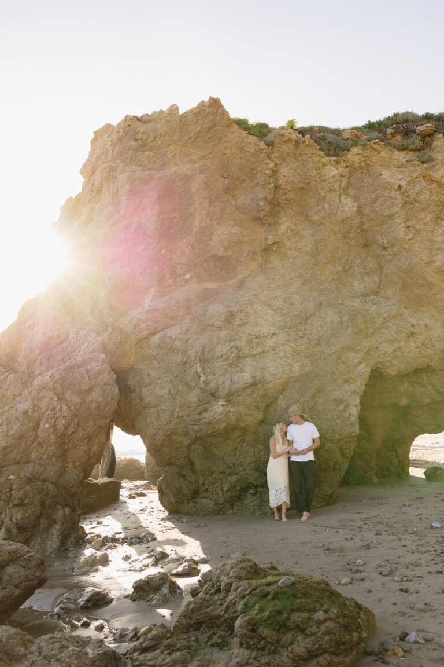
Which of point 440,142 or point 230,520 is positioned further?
point 440,142

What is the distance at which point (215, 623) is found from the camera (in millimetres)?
3254

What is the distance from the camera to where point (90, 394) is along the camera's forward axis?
802cm

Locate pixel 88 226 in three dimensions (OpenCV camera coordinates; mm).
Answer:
(-2801, -2242, 9797)

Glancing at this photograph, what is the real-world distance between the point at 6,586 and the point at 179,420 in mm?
4142

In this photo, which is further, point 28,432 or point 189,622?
point 28,432

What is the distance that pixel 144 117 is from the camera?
9688 mm

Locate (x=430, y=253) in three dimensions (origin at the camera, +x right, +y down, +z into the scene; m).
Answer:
(4.04, -1.54, 9.03)

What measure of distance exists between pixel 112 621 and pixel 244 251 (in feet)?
22.1

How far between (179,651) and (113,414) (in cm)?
594

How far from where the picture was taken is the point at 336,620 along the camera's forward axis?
300 centimetres

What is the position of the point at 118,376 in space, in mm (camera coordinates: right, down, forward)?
(-1988, 814, 8930)

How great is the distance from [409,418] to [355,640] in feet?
24.0

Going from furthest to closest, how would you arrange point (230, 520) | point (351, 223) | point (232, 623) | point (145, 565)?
1. point (351, 223)
2. point (230, 520)
3. point (145, 565)
4. point (232, 623)

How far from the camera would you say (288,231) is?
365 inches

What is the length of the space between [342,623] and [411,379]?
21.9ft

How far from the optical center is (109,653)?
3219 mm

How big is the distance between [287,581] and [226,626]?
1.70ft

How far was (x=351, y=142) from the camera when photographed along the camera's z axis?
9.66m

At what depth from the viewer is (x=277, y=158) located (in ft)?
30.9

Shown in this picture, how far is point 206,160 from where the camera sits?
30.8 ft

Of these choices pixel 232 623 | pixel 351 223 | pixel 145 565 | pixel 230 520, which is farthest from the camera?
pixel 351 223

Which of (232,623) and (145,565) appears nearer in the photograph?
(232,623)
